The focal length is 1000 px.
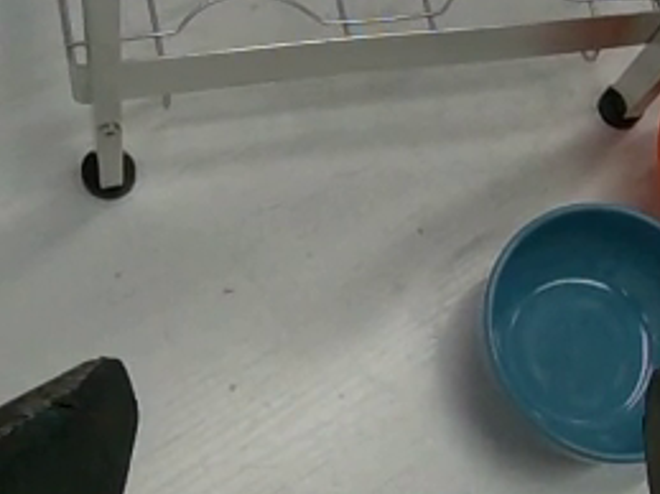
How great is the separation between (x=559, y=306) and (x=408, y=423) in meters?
0.091

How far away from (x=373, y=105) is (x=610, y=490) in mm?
214

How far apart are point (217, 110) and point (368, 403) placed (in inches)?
6.07

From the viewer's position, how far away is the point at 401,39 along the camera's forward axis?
16.99 inches

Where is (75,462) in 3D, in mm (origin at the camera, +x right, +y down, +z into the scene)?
(-32, 28, 131)

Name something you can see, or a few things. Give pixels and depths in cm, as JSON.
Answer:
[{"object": "blue bowl", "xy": [605, 327], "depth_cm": 46.2}]

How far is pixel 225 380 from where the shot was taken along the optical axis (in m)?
0.432

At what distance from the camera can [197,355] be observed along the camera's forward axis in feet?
1.425

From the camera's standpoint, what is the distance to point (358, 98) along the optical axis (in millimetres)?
492

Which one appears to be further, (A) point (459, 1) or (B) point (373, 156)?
(A) point (459, 1)

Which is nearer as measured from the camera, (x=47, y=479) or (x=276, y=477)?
(x=47, y=479)

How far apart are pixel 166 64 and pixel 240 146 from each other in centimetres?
8.5

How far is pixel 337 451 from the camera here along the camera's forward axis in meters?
0.429

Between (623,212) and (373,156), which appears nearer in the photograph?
(623,212)

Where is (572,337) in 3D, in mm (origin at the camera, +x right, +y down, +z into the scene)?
(113, 42, 458)

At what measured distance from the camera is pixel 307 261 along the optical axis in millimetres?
458

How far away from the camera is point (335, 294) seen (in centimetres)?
45.4

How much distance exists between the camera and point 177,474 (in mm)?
415
